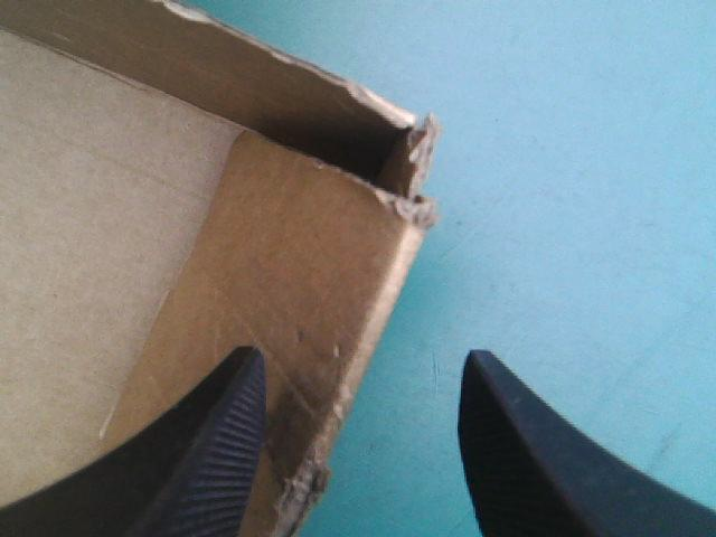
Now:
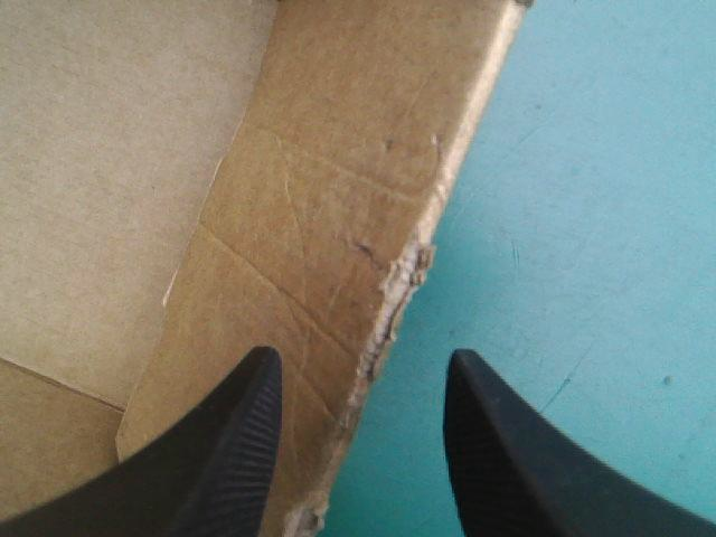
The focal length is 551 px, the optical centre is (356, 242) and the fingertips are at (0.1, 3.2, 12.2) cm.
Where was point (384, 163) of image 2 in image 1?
[294, 356]
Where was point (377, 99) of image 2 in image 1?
[297, 280]
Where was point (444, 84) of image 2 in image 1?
[349, 292]
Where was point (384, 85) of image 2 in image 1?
[303, 268]
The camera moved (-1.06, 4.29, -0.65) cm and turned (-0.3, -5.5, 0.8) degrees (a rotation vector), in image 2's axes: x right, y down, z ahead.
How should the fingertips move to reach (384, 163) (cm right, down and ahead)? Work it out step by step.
Match in image 1: (294, 356)
Lens distortion: small
Corrected for the turn = (294, 356) rotated by (0.3, 5.5, -0.8) degrees = (349, 353)
Shift in y = 353 - 163 = 190 px
Pixels from centre = 353 - 242 = 111 px
Depth = (focal length * move down - pixels from centre * move ahead) / shift = (551 * 4.29 - 111 * (-0.65)) / 190 = (2363.79 - (-72.15)) / 190 = 2435.94 / 190 = 12.8 cm
Right of the camera = (x - centre x) * depth / focal length = (384 - 356) * 12.8 / 551 = 0.7 cm
Down from the camera = (y - centre y) * depth / focal length = (163 - 242) * 12.8 / 551 = -1.8 cm
Offset = (right, down, depth) - fingertips = (0.7, -1.8, 12.8) - (0.1, 3.2, 12.2) = (0.6, -5.0, 0.6) cm
Would closing now pinch that exact spot? no
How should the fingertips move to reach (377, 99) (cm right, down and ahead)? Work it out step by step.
Match in image 1: (297, 280)
Lens distortion: small
Corrected for the turn = (297, 280) rotated by (0.3, 5.5, -0.8) degrees = (351, 277)
Shift in y = 277 - 99 = 178 px
Pixels from centre = 277 - 242 = 35 px
Depth = (focal length * move down - pixels from centre * move ahead) / shift = (551 * 4.29 - 35 * (-0.65)) / 178 = (2363.79 - (-22.75)) / 178 = 2386.54 / 178 = 13.4 cm
Right of the camera = (x - centre x) * depth / focal length = (377 - 356) * 13.4 / 551 = 0.5 cm
Down from the camera = (y - centre y) * depth / focal length = (99 - 242) * 13.4 / 551 = -3.5 cm
Offset = (right, down, depth) - fingertips = (0.5, -3.5, 13.4) - (0.1, 3.2, 12.2) = (0.4, -6.7, 1.2) cm
Would closing now pinch that exact spot? no
